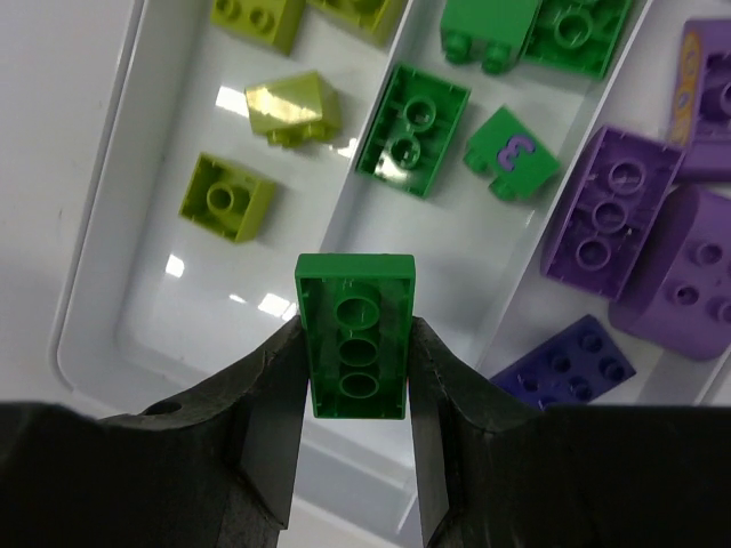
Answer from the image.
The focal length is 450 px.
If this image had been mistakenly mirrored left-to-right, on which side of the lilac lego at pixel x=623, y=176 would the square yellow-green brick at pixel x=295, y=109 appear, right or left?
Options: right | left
right
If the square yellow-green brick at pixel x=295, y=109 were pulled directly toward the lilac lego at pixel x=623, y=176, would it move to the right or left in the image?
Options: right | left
right
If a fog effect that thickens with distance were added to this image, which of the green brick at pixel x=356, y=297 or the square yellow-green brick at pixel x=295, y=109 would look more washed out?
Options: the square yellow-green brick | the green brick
the square yellow-green brick
